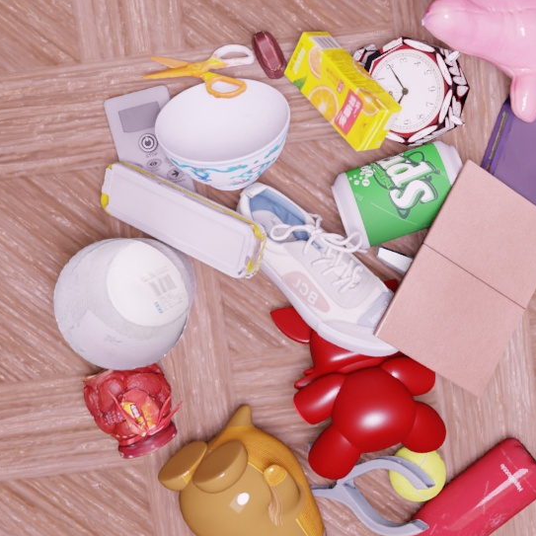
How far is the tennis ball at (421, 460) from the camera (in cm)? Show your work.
Edge pixels: (388, 474), (446, 474)
Physical size ≈ 6.8 cm
Size in the image = 446 − 388 = 58 px
Focal length ≈ 910 px
Depth = focal length × physical size / size in the image = 910 × 6.8 / 58 = 106.7 cm
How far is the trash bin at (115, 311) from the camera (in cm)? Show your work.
Edge pixels: (53, 302), (193, 302)
Physical size ≈ 15.0 cm
Size in the image = 193 − 53 = 140 px
Depth = focal length × physical size / size in the image = 910 × 15.0 / 140 = 97.5 cm
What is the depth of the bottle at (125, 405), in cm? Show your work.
Edge pixels: (105, 369), (148, 453)
Physical size ≈ 10.6 cm
Size in the image = √((148 − 105)² + (453 − 369)²) = 94 px
Depth = focal length × physical size / size in the image = 910 × 10.6 / 94 = 102.6 cm
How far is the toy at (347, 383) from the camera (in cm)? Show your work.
Edge pixels: (292, 307), (336, 479)
Physical size ≈ 19.7 cm
Size in the image = √((336 − 292)² + (479 − 307)²) = 178 px
Depth = focal length × physical size / size in the image = 910 × 19.7 / 178 = 100.7 cm
